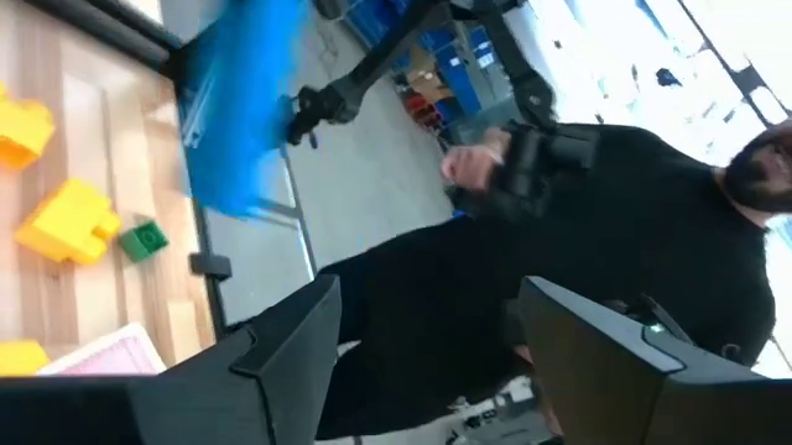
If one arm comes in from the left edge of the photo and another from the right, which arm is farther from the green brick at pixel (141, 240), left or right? right
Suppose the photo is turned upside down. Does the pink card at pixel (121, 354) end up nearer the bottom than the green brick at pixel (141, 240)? no
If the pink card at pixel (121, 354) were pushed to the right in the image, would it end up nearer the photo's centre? yes
